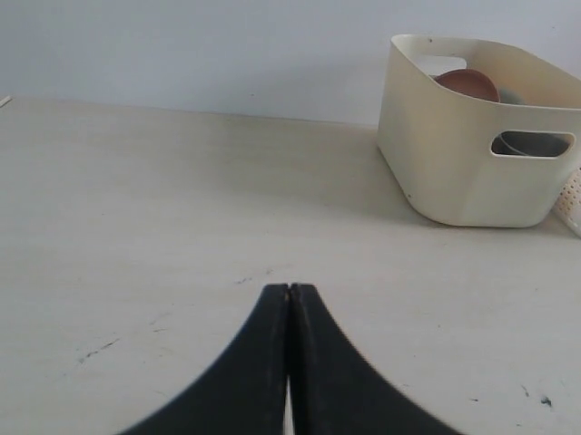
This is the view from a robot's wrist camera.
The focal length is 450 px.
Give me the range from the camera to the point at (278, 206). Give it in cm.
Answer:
48.0 centimetres.
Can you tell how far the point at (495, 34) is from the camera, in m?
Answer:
0.623 metres.
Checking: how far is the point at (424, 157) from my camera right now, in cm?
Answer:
46.0 centimetres.
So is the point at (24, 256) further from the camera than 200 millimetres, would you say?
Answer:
Yes.
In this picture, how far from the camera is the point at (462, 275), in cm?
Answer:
41.3 centimetres.
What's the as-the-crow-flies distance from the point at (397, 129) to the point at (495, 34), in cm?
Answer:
23.3 centimetres.
